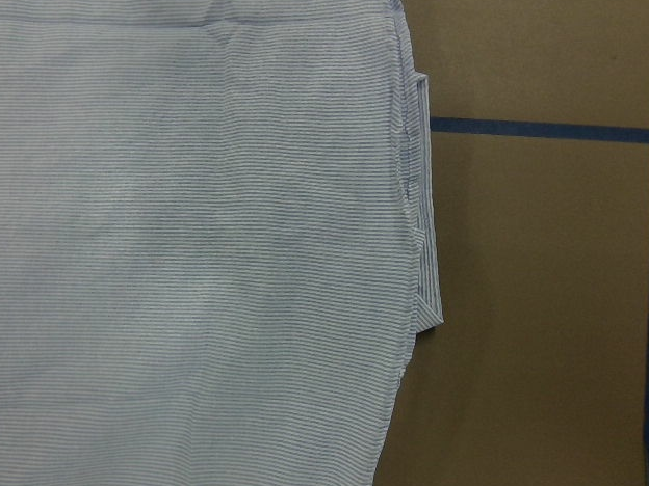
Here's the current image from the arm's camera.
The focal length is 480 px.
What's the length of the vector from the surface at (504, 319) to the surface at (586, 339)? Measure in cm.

It's about 5.2 centimetres.

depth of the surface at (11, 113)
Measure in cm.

34.0 centimetres.

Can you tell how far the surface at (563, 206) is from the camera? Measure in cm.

Roughly 31.2 centimetres.

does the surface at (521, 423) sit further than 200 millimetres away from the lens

yes

